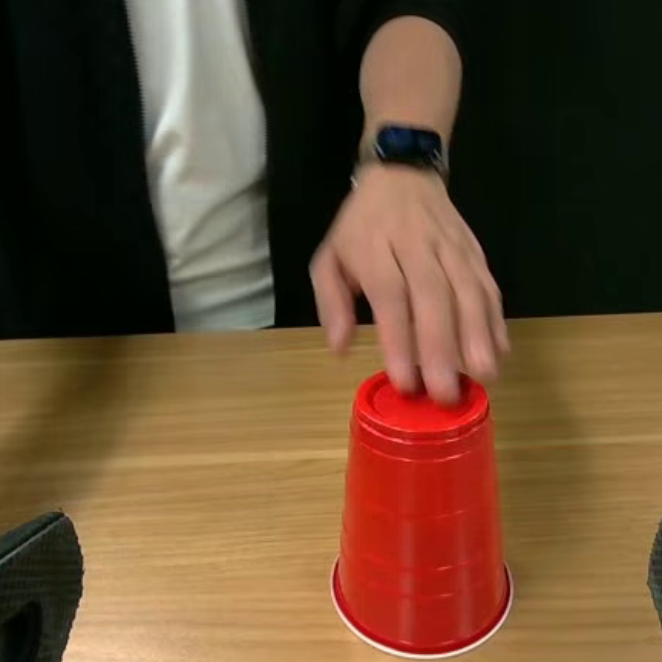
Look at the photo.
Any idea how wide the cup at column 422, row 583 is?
Edge to edge, the cup at column 422, row 583 spans 74 millimeters.

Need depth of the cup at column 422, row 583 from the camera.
The distance between the camera and the cup at column 422, row 583 comes out to 271 millimeters.

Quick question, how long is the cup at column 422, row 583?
End to end, the cup at column 422, row 583 spans about 126 millimeters.

